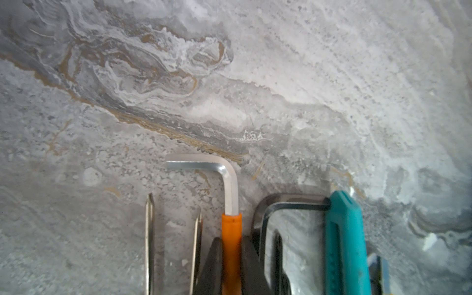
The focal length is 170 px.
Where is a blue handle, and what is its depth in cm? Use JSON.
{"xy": [348, 281], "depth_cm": 8.1}
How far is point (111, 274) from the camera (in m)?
0.09
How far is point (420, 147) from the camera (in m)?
0.11
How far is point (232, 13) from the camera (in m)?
0.11
